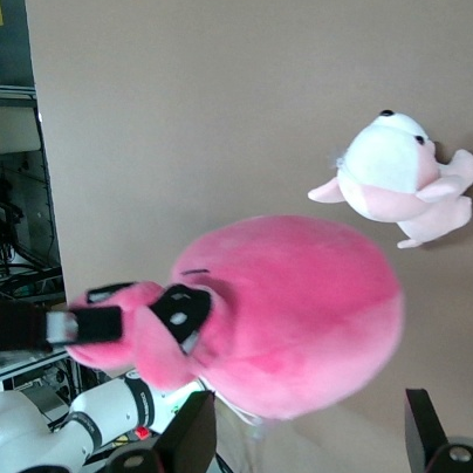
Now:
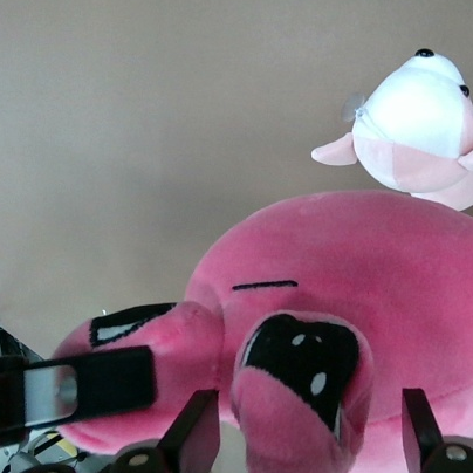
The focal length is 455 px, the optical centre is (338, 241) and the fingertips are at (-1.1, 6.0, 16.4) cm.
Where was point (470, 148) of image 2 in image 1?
[424, 184]
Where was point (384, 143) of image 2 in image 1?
[355, 184]
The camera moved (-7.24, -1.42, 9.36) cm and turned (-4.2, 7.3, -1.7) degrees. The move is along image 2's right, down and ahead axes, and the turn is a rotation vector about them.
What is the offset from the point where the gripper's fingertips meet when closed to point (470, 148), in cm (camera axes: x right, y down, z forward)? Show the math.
Same point in image 1: (424, 184)
Lens distortion: small
With the camera's turn undone = (424, 184) rotated by (4.2, -7.3, 1.7) degrees = (368, 153)
Shift in x = 368 - 470 = -102 px
Pixels from centre = 368 - 338 = 30 px
Depth = (focal length · move right - pixels from centre · move ahead) / shift = (455 · (-7.24) - 30 · 9.36) / (-102) = (-3294.2 - 280.8) / (-102) = -3575 / (-102) = 35.0 cm
Right of the camera ≈ 10.1 cm
Down from the camera ≈ -7.3 cm
Offset = (right, down, depth) - fingertips = (10.1, -7.3, 35.0) - (-1.1, 6.0, 16.4) = (11.2, -13.3, 18.6) cm
If I closed now, would that point be between the fingertips? no
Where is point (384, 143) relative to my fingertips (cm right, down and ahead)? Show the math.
Same point in image 1: (355, 184)
Lens distortion: small
With the camera's turn undone = (355, 184) rotated by (4.2, -7.3, 1.7) degrees = (299, 149)
Shift in x = 299 - 384 = -85 px
Pixels from centre = 299 - 338 = -39 px
Depth = (focal length · move right - pixels from centre · move ahead) / shift = (455 · (-7.24) - (-39) · 9.36) / (-85) = (-3294.2 - (-365.04)) / (-85) = -2929.16 / (-85) = 34.5 cm
Right of the camera = (x - centre x) · depth / focal length = (384 - 338) · 34.5 / 455 = 3.5 cm
Down from the camera = (y - centre y) · depth / focal length = (143 - 241) · 34.5 / 455 = -7.4 cm
Offset = (right, down, depth) - fingertips = (3.5, -7.4, 34.5) - (-1.1, 6.0, 16.4) = (4.6, -13.4, 18.1) cm
If I closed now, would that point be between the fingertips? no
